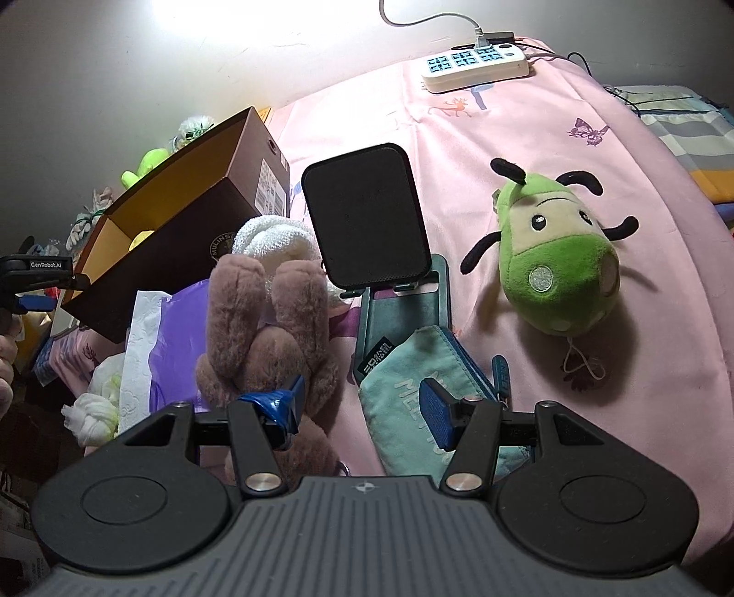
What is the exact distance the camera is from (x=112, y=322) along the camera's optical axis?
0.365 meters

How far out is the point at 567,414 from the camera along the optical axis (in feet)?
0.248

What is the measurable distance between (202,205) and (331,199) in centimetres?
14.8

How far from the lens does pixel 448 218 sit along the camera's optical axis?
11.76 inches

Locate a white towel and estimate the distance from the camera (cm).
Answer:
(275, 244), 24.8 cm

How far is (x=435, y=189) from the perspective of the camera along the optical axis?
0.326 m

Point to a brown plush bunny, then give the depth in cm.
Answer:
(269, 360), 20.1 cm

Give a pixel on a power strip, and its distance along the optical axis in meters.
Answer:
(477, 69), 0.408 meters

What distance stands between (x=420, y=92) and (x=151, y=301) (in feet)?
1.570

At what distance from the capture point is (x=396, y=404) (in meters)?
0.199

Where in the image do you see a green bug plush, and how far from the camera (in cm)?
(560, 271), 16.3 cm

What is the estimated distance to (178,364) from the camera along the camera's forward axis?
232 mm

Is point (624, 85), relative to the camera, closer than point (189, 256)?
No

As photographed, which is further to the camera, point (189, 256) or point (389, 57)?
point (389, 57)

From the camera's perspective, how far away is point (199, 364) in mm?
200

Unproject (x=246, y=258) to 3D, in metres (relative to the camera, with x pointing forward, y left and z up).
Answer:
(0.214, 0.078, 0.026)

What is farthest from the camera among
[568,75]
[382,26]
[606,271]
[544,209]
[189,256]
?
[382,26]

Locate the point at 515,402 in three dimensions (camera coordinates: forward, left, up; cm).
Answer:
(19.6, -9.4, -6.6)

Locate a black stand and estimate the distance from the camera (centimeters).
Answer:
(367,216), 20.4 centimeters

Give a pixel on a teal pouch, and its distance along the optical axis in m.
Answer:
(408, 381), 0.210 m

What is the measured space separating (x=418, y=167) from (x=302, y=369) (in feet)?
0.827

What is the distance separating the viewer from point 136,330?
26.1 cm

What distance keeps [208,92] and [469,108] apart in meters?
0.565
